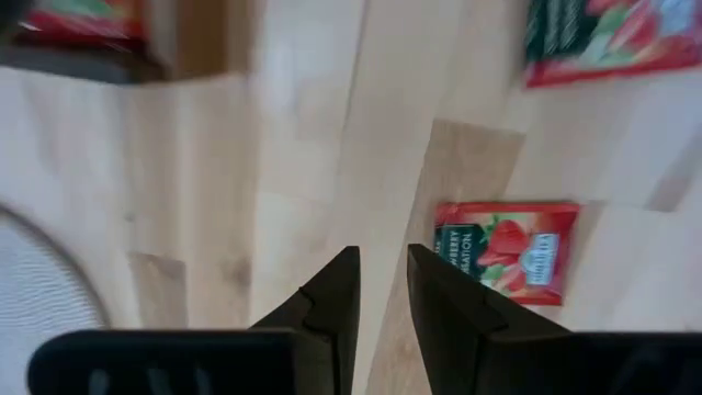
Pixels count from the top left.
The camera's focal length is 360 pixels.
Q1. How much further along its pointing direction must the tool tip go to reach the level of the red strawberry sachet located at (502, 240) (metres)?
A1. Depth-wise, along the approach, the red strawberry sachet located at (502, 240) lies in front of the fingers by 0.082m.

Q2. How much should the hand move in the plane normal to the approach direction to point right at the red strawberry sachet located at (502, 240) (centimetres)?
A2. To center the red strawberry sachet located at (502, 240) on the tool axis, the gripper moves 7.3cm to the right and 3.3cm down.

